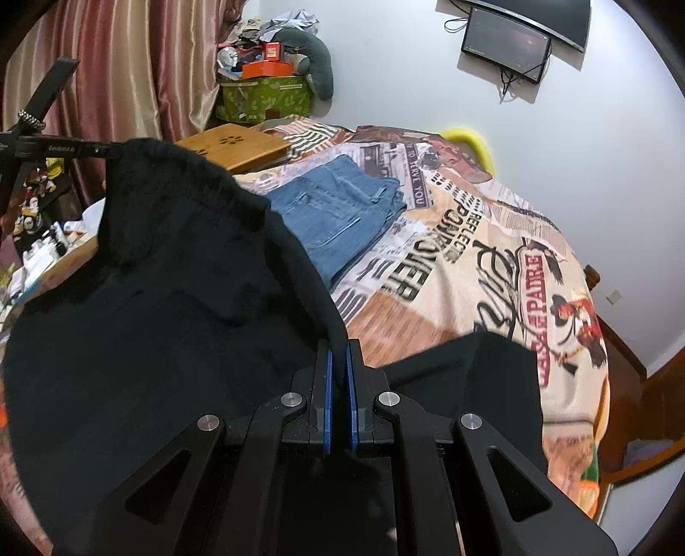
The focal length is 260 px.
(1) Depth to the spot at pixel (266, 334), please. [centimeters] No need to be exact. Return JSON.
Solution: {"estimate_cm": 18}
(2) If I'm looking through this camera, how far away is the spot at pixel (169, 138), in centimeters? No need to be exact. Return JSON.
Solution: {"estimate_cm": 119}
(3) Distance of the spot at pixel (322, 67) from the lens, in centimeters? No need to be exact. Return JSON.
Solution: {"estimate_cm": 113}
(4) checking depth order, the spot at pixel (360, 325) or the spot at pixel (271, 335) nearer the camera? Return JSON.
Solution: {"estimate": "spot at pixel (271, 335)"}
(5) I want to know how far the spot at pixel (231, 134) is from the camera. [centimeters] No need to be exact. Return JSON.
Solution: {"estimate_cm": 72}
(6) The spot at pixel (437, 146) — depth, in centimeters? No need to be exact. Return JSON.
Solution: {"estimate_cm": 57}
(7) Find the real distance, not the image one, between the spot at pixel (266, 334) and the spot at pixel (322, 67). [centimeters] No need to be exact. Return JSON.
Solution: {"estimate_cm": 160}
